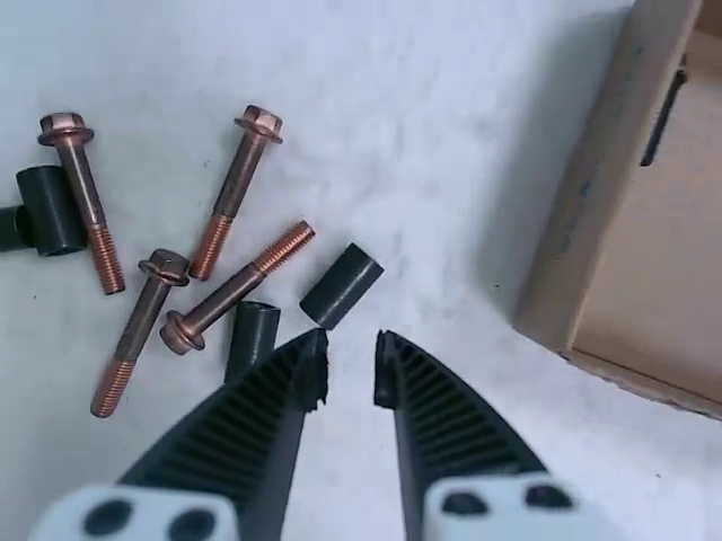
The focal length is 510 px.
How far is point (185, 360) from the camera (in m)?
0.224
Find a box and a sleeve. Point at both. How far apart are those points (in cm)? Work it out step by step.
Box: pixel (587, 192), depth ≈ 20.2 cm
Sleeve: pixel (341, 285), depth ≈ 20.7 cm
Difference in the image plane ≈ 10.5 cm
Depth difference = 20.7 - 20.2 = 0.5 cm
Distance = sqrt(difference in the image plane^2 + depth difference^2) = sqrt(10.5^2 + 0.5^2) = 10.5 cm
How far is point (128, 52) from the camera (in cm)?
22.9
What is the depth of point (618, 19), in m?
0.219
